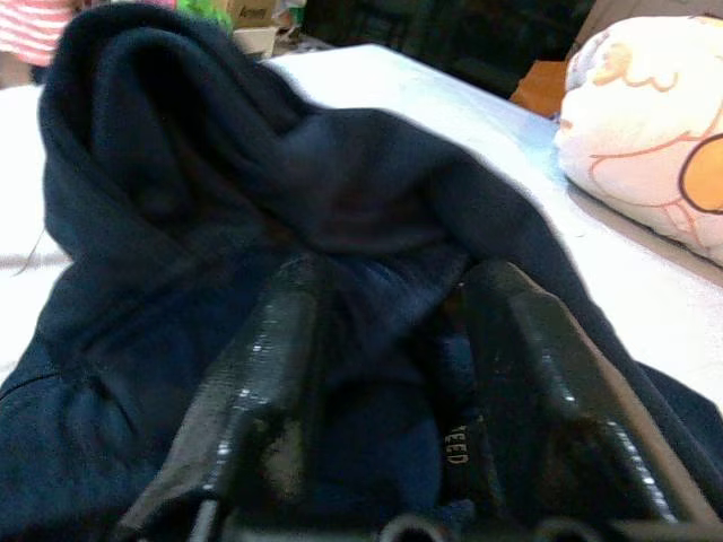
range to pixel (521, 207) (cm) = 12
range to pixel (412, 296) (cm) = 11
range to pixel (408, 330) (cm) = 11
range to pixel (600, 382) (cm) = 6
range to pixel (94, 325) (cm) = 10
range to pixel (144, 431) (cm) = 9
